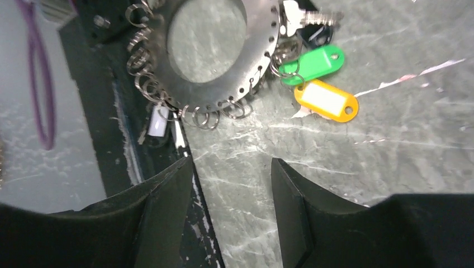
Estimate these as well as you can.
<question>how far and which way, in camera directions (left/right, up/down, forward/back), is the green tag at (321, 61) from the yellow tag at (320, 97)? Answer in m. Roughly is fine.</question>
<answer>0.00 right, 0.03 up and 0.00 back</answer>
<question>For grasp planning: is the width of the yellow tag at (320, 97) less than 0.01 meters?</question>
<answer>No.</answer>
